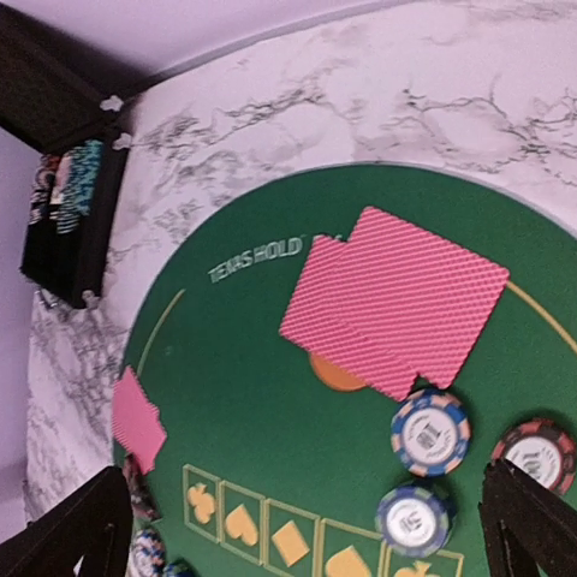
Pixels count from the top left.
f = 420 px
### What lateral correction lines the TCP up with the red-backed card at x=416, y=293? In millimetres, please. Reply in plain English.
Around 56mm right.

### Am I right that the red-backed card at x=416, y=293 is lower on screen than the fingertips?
No.

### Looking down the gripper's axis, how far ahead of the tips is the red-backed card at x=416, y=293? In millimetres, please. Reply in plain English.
118mm.

